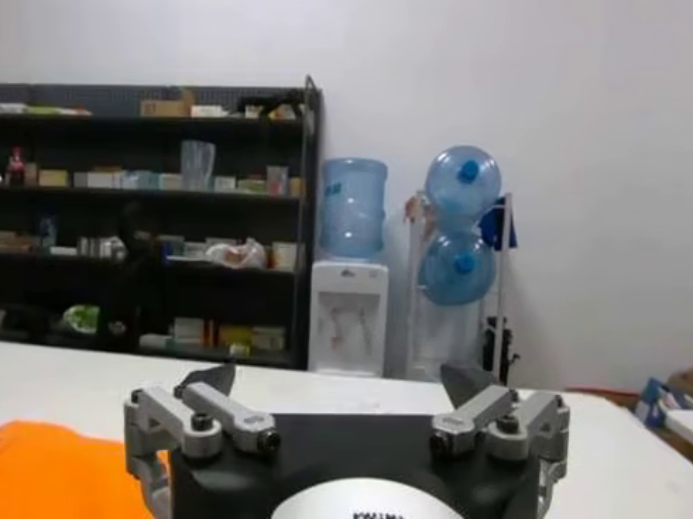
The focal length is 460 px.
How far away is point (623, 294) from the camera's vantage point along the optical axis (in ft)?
6.929

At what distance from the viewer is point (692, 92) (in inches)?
79.28

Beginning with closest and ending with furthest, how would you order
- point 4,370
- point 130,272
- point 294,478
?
point 294,478, point 4,370, point 130,272

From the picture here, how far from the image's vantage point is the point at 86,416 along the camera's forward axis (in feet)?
1.798

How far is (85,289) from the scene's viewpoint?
2.169m

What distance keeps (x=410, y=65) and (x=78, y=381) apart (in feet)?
6.171

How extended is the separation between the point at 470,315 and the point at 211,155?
1.350 m

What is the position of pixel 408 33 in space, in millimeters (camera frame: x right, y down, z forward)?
(271, -999, 2057)

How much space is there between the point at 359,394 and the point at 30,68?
247.3cm

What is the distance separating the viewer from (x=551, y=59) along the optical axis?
6.673ft

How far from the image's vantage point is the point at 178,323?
2.072m

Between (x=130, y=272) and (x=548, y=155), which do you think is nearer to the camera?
(x=130, y=272)

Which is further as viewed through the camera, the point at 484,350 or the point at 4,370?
the point at 484,350

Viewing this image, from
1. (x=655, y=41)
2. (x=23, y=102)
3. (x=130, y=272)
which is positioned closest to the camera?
(x=130, y=272)

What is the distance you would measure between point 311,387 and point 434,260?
1154 millimetres

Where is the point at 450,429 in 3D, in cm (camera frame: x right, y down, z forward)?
(3.4, 5.7, 15.5)

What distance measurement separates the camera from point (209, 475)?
0.134m

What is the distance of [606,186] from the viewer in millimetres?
2073

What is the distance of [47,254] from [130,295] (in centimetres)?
80.4

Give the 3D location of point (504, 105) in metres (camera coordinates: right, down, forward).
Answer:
(0.688, -0.675, 2.065)

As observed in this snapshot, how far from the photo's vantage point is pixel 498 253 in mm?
1792

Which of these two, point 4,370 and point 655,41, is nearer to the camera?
point 4,370

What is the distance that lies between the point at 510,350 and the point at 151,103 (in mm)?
1968
